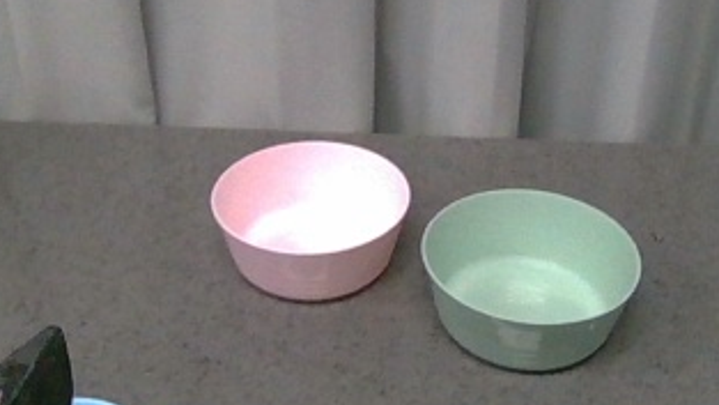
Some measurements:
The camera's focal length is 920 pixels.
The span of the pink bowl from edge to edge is 0.114m.
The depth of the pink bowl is 0.609m.
